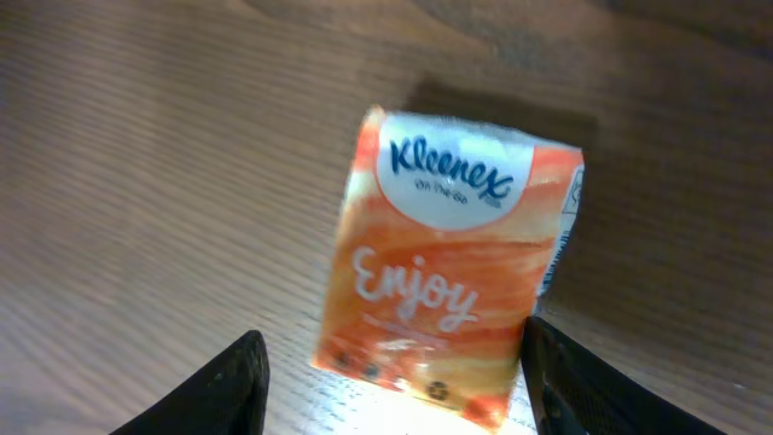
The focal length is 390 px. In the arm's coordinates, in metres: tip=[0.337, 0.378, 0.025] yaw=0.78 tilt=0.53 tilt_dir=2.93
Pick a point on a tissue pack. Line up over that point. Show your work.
Tissue pack: at (453, 278)
Going straight down, the gripper lands at: (383, 358)
Error right in the image ≈ 0.018 m
Error up in the image ≈ 0.021 m
Image right, in the arm's axes = (cos(yaw), sin(yaw)) = (cos(0.78), sin(0.78)) = (0.711, 0.703)
Image up, in the arm's axes = (-sin(yaw), cos(yaw)) = (-0.703, 0.711)
Move = error right × image right + error up × image up = 0.018 × (0.711, 0.703) + 0.021 × (-0.703, 0.711) = (-0.002, 0.028) m
New position = tip + move = (0.337, 0.378) + (-0.002, 0.028) = (0.335, 0.406) m
Length of the move = √((-0.002)² + 0.028²) = 0.028 m
Lined up before the move (within 0.02 m)? 0.028 ≥ 0.02, so no
